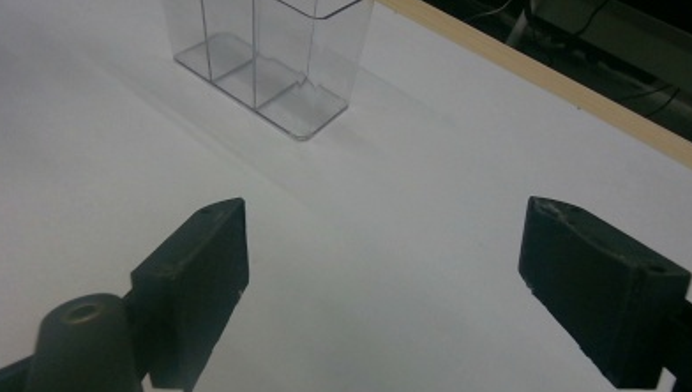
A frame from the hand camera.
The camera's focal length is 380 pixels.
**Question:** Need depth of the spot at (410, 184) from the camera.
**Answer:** 25.2 cm

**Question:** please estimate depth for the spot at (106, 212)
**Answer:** 19.9 cm

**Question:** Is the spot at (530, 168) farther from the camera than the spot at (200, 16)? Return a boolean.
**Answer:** true

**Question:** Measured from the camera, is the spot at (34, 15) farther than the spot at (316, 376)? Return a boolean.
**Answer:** true

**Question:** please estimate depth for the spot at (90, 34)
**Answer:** 28.8 cm

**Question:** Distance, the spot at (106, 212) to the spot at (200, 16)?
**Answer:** 13.3 cm

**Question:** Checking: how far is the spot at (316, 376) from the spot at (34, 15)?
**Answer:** 33.3 cm

